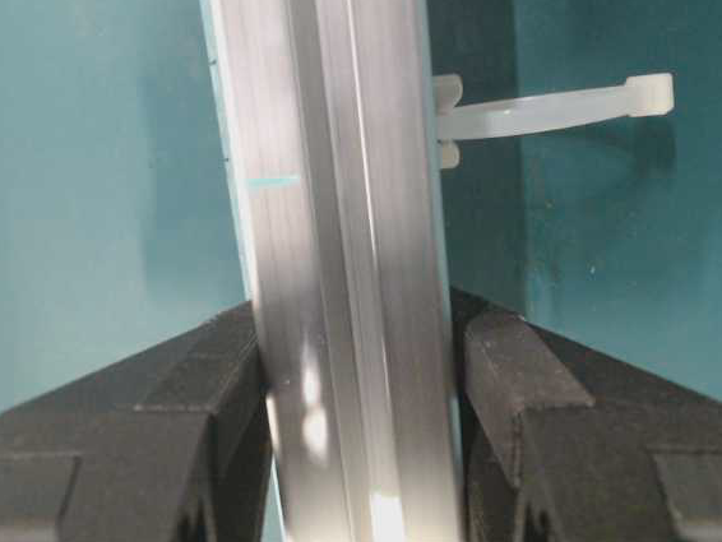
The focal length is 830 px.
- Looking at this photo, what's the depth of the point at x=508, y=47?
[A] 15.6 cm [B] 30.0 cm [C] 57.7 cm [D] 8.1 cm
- A
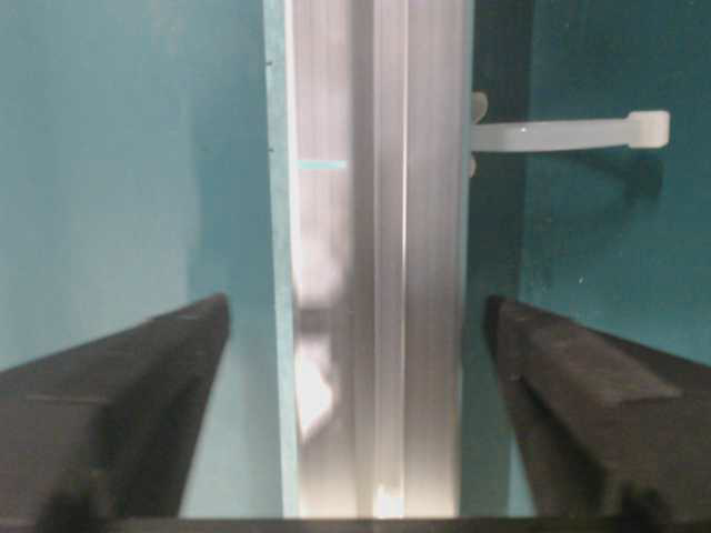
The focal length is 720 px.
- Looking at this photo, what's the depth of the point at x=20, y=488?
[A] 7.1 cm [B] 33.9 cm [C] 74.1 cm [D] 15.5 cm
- A
